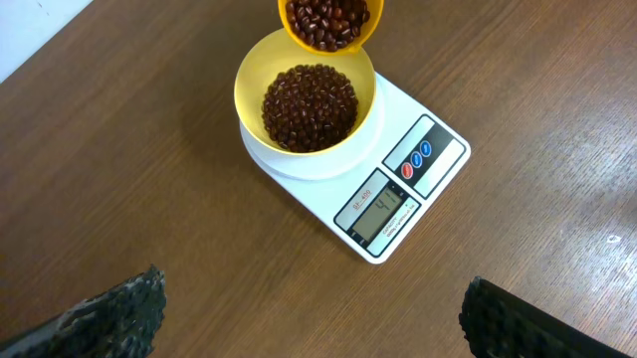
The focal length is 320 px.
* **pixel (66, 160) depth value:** 36.7 cm.
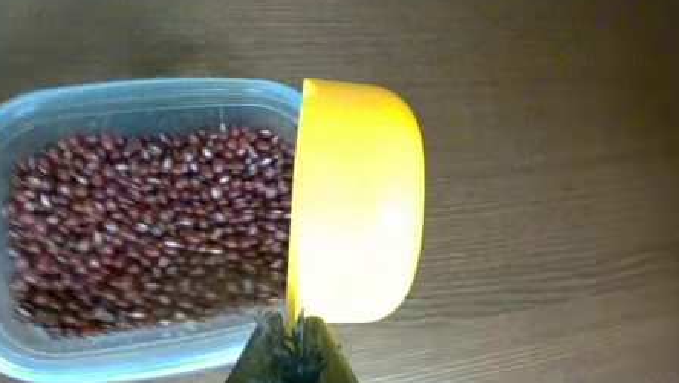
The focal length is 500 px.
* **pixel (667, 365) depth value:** 35.8 cm.
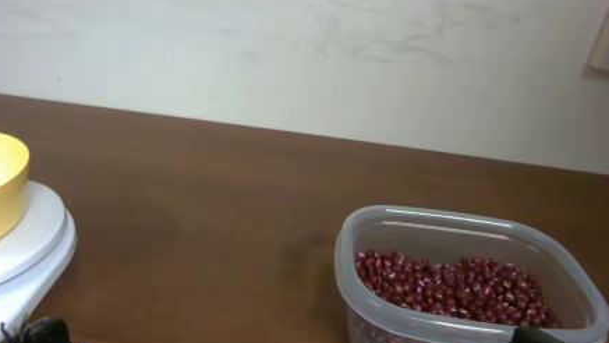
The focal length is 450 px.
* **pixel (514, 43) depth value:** 56.2 cm.
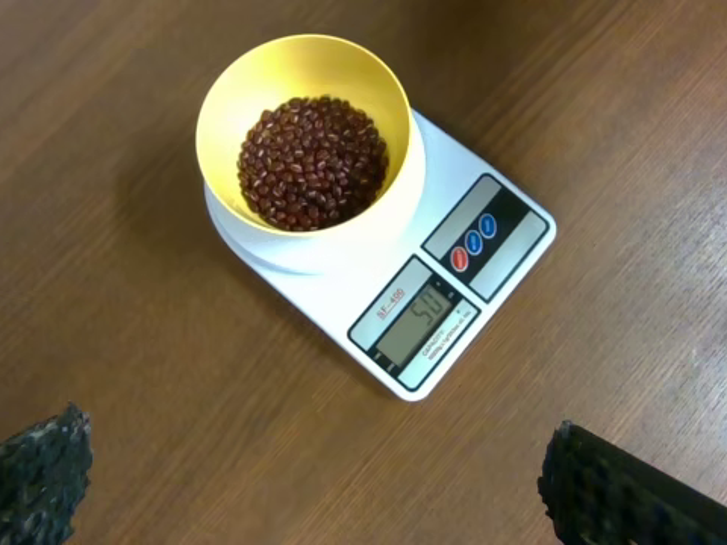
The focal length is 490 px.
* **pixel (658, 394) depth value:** 31.9 cm.
